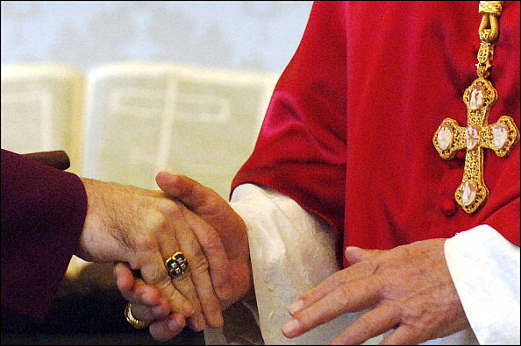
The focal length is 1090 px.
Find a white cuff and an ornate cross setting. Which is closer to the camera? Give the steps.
White cuff: at (487, 283), depth ≈ 107.7 cm
Ornate cross setting: at (476, 141), depth ≈ 120.8 cm
Depths: 107.7 < 120.8
Closer to the camera: white cuff
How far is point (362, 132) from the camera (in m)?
1.31
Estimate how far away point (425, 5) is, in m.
1.26
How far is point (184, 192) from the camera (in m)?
1.32
